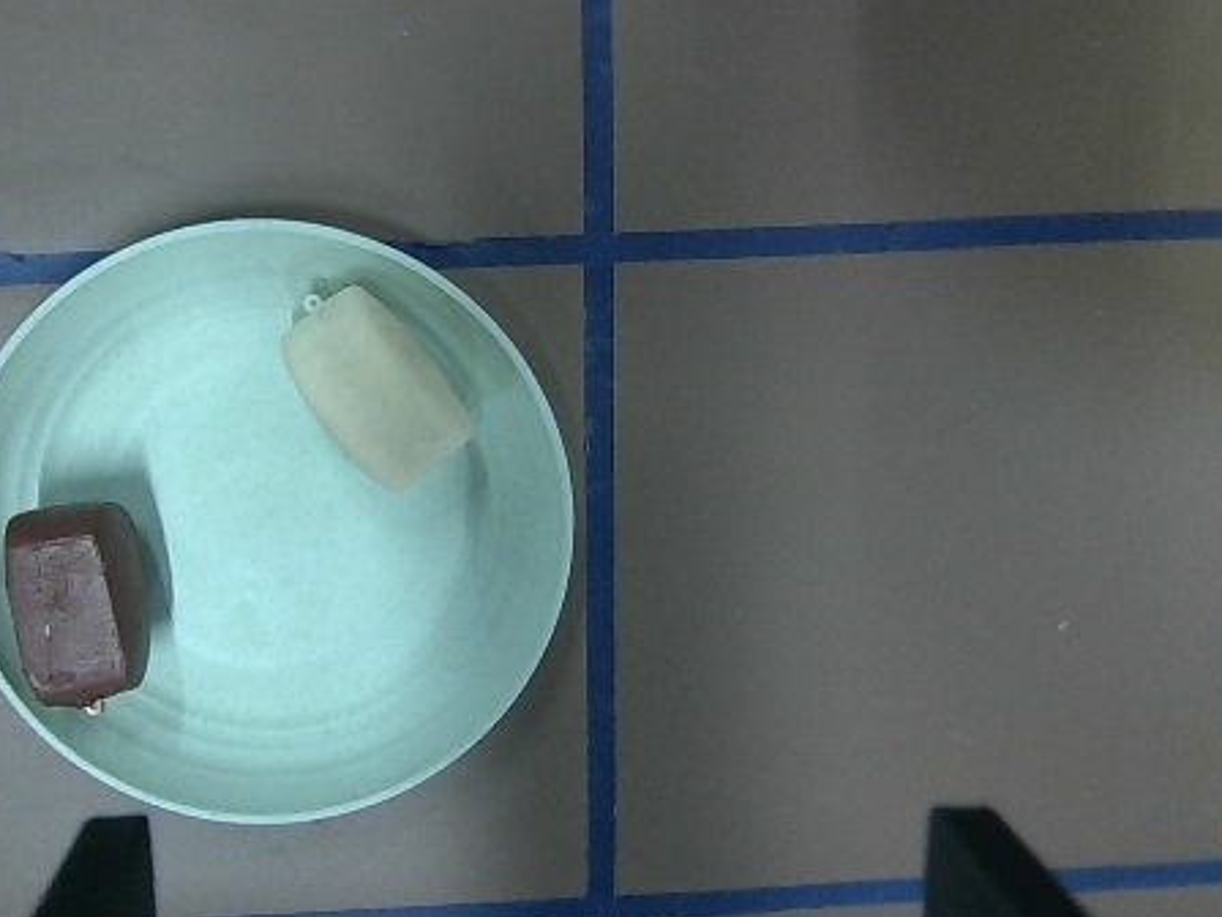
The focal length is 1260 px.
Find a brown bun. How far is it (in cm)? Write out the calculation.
Pixel: (80, 599)
Endpoints: (74, 506), (86, 708)
Size in the image = sqrt((86 - 74)^2 + (708 - 506)^2) = 202 px
True size: about 6.4 cm
Distance = focal length * true size / size in the image = 1260 * 6.4 / 202 = 39.9 cm
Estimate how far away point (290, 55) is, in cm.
40.5
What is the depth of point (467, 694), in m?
0.428
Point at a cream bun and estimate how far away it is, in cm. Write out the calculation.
Pixel: (375, 386)
Endpoints: (308, 296), (435, 471)
Size in the image = sqrt((435 - 308)^2 + (471 - 296)^2) = 216 px
True size: about 6.9 cm
Distance = focal length * true size / size in the image = 1260 * 6.9 / 216 = 40.2 cm
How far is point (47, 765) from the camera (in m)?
0.444
